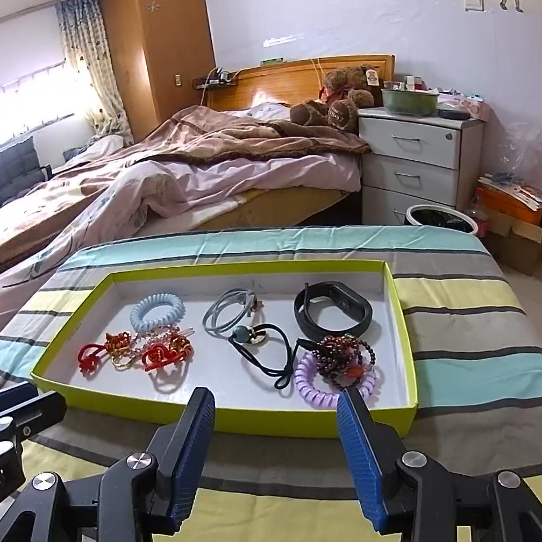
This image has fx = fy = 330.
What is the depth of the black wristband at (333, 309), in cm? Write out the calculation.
Physical size ≈ 6.0 cm
Endpoints: (294, 314), (371, 306)
Size in pixels = √((371 - 294)² + (314 - 306)²) = 77 px
Depth = focal length · physical size / size in pixels = 330 · 6.0 / 77 = 25.7 cm
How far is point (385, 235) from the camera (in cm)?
36.5
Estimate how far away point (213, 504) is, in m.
0.164
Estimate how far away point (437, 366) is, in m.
0.216
